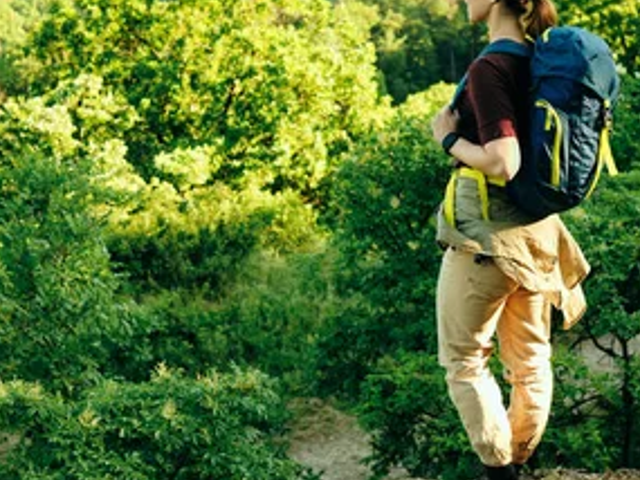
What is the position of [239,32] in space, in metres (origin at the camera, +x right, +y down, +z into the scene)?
(-1.88, -4.85, 21.79)

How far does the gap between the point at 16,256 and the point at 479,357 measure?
14.6 feet

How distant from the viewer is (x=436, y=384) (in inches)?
317

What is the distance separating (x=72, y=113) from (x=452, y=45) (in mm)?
37185

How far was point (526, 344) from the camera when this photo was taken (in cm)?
444

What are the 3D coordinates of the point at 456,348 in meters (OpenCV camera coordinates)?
(0.63, 0.49, 4.33)

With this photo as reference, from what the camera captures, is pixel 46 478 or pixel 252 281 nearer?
pixel 46 478

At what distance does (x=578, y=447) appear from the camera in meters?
7.44

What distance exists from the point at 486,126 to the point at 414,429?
4.94 meters

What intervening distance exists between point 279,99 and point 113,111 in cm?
381

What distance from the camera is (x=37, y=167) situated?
322 inches

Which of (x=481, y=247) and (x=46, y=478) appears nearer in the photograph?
(x=481, y=247)

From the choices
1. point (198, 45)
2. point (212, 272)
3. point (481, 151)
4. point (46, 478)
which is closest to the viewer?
point (481, 151)

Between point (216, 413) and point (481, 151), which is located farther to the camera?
point (216, 413)

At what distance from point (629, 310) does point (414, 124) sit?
9.34 feet

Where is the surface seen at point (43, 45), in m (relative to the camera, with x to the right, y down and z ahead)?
(-6.57, -4.63, 22.40)

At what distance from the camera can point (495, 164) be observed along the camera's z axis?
148 inches

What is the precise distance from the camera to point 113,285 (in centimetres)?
779

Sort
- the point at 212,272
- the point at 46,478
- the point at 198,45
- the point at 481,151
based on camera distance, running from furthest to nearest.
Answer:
1. the point at 198,45
2. the point at 212,272
3. the point at 46,478
4. the point at 481,151

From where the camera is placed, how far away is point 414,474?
835 cm

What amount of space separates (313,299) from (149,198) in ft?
13.0

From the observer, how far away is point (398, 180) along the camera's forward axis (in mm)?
9578

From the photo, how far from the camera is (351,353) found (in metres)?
9.97
